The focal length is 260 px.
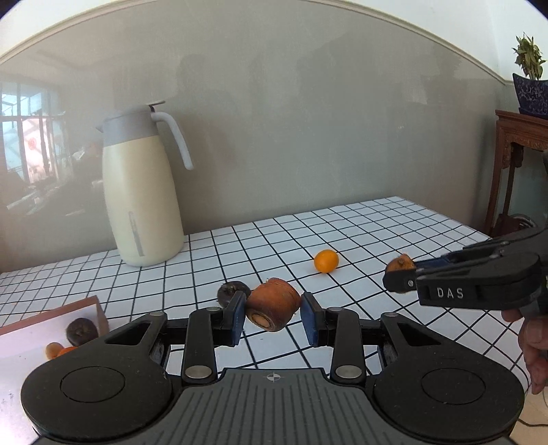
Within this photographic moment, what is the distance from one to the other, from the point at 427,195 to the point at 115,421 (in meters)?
0.920

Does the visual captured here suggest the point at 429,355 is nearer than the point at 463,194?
Yes

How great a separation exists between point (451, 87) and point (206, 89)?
821 mm

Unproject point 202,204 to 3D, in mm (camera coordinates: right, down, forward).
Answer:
(-154, -68, 538)

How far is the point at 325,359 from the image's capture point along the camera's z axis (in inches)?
8.94

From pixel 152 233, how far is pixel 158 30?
425mm

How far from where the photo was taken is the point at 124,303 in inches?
12.37

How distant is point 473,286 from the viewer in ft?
0.369

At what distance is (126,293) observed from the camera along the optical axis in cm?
33.7

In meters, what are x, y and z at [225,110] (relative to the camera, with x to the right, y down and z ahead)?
(-0.101, -0.261, 0.479)

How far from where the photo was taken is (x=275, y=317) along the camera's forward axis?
13.2 centimetres

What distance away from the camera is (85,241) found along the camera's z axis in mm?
471

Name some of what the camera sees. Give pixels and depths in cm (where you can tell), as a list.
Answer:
- big chunk (272, 304): 13.4 cm
- tray (51, 322)

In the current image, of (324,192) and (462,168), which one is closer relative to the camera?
(324,192)

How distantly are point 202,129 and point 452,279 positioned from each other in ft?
1.644

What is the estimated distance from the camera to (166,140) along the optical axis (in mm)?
443

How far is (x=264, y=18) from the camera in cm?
41.6

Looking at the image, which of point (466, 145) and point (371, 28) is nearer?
point (371, 28)
